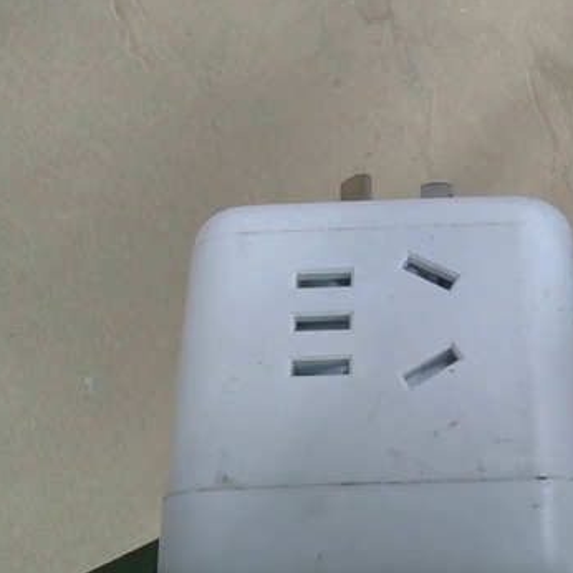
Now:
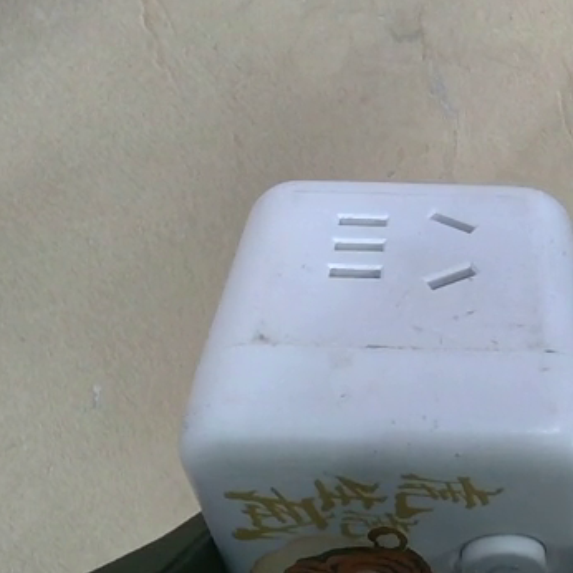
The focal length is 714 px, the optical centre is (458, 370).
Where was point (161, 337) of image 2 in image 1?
[150, 326]
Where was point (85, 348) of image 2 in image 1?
[74, 341]
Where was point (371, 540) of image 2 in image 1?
moved
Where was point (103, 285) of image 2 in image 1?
[89, 277]
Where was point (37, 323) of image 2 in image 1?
[24, 318]
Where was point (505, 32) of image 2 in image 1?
[472, 11]
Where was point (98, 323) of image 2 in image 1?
[86, 315]
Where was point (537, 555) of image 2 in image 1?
moved
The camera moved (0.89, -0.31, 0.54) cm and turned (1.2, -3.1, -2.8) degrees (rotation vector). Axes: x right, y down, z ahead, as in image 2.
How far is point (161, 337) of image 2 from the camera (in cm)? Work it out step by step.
Same point in image 1: (150, 326)
Lens distortion: small
With the camera's turn undone = (150, 326) rotated by (-1.2, 3.1, 2.8) degrees = (197, 328)
Disparity in x = 197 - 161 = 36 px
Pixels from centre = 197 - 458 = -261 px
Depth = (focal length * move right - pixels from centre * move ahead) / disparity = (714 * 0.89 - (-261) * 0.54) / 36 = (635.46 - (-140.94)) / 36 = 776.4 / 36 = 21.6 cm
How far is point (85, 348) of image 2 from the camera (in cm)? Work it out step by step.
Same point in image 1: (74, 341)
Lens distortion: small
With the camera's turn undone = (74, 341) rotated by (-1.2, 3.1, 2.8) degrees = (124, 339)
Disparity in x = 124 - 85 = 39 px
Pixels from centre = 124 - 458 = -334 px
Depth = (focal length * move right - pixels from centre * move ahead) / disparity = (714 * 0.89 - (-334) * 0.54) / 39 = (635.46 - (-180.36)) / 39 = 815.82 / 39 = 20.9 cm
